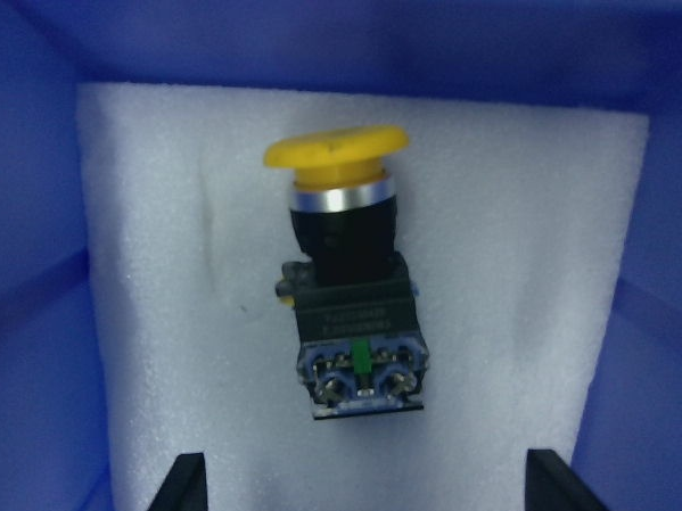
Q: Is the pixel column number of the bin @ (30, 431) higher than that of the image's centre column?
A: No.
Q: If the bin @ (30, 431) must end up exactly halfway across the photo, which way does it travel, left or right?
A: Right.
